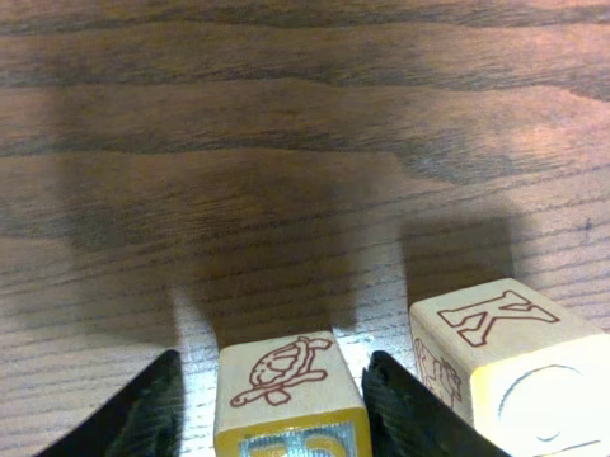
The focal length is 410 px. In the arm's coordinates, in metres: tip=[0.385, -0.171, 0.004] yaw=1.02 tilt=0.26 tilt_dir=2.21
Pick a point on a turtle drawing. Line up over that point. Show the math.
Turtle drawing: at (281, 372)
Where the gripper would land: (266, 374)
Offset right in the picture: about 0.003 m
Offset up in the picture: about 0.003 m
Picture right, in the arm's axes = (cos(yaw), sin(yaw)) = (cos(1.02), sin(1.02)) = (0.523, 0.852)
Picture up, in the arm's axes = (-sin(yaw), cos(yaw)) = (-0.852, 0.523)
Move = offset right * picture right + offset up * picture up = 0.003 * (0.523, 0.852) + 0.003 * (-0.852, 0.523) = (-0.001, 0.004) m
Goal = tip + move = (0.385, -0.171) + (-0.001, 0.004) = (0.384, -0.167) m
Length of the move = sqrt((-0.001)^2 + 0.004^2) = 0.004 m
Lined up before moving (within 0.02 m)? 0.004 < 0.02, so yes
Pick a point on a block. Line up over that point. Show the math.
Block: at (515, 361)
Where the gripper would land: (266, 374)
Offset right in the picture: about 0.047 m
Offset up in the picture: about 0.012 m
Picture right, in the arm's axes = (cos(yaw), sin(yaw)) = (cos(1.02), sin(1.02)) = (0.523, 0.852)
Picture up, in the arm's axes = (-sin(yaw), cos(yaw)) = (-0.852, 0.523)
Move = offset right * picture right + offset up * picture up = 0.047 * (0.523, 0.852) + 0.012 * (-0.852, 0.523) = (0.014, 0.046) m
Goal = tip + move = (0.385, -0.171) + (0.014, 0.046) = (0.399, -0.125) m
Length of the move = sqrt(0.014^2 + 0.046^2) = 0.048 m
Lined up before moving (within 0.02 m)? 0.048 >= 0.02, so no
